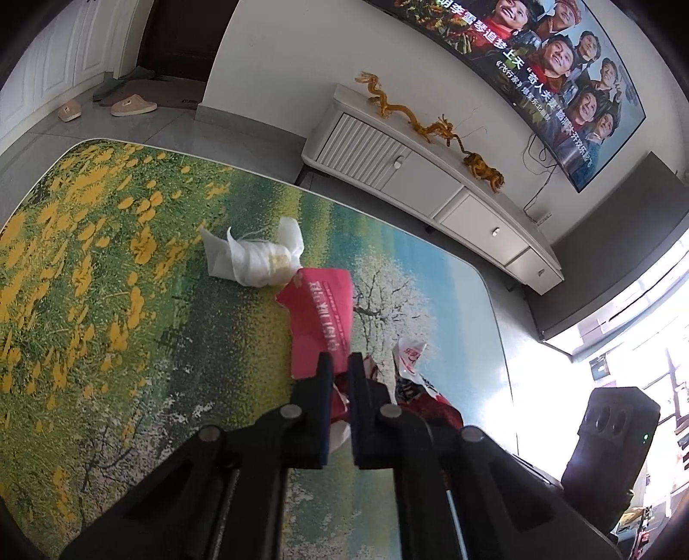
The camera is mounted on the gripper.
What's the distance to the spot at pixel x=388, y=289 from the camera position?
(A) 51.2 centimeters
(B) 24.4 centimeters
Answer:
(B) 24.4 centimeters
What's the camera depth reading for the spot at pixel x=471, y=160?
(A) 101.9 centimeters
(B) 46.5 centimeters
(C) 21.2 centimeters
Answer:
(A) 101.9 centimeters
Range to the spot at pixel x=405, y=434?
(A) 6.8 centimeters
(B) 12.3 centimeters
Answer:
(A) 6.8 centimeters
